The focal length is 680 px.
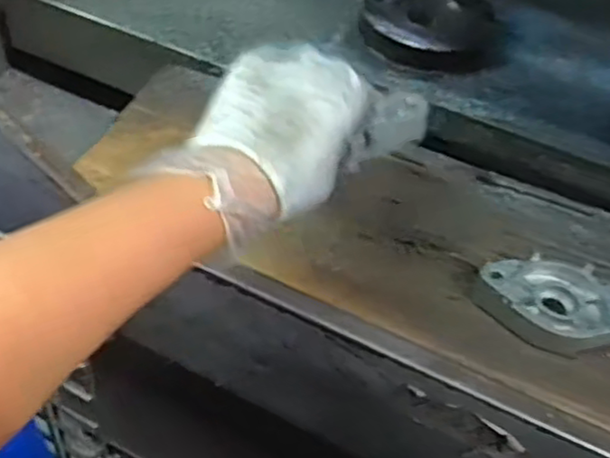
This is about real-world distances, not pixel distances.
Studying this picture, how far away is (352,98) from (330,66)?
0.078 ft

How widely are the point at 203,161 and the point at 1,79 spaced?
54.2 centimetres

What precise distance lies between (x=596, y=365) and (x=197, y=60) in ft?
1.399

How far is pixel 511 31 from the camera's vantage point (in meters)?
0.648

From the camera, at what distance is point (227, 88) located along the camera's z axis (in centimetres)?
39.8

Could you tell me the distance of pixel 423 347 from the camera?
447 millimetres

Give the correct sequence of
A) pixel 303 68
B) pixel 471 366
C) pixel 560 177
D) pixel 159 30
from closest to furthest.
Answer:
pixel 303 68, pixel 471 366, pixel 560 177, pixel 159 30

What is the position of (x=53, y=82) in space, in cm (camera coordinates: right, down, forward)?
(-30.1, -17.5, 80.1)

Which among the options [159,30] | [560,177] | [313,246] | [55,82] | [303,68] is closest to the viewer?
[303,68]

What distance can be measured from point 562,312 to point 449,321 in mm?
72

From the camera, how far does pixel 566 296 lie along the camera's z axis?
49.9 centimetres

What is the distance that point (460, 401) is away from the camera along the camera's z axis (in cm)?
43.4

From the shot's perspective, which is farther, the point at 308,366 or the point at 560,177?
the point at 560,177

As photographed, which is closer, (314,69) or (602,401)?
(314,69)

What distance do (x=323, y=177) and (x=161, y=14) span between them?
38.9cm

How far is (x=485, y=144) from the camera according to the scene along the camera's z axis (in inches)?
22.60

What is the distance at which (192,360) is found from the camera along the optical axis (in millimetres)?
546

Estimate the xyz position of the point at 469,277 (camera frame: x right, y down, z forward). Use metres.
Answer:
(0.113, 0.036, 0.507)

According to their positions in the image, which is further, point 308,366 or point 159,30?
point 159,30

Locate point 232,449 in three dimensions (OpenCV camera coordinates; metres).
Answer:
(-0.105, 0.320, 0.958)

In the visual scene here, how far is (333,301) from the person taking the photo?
0.465 meters

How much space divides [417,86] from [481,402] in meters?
0.275

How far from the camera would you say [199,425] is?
0.960 metres
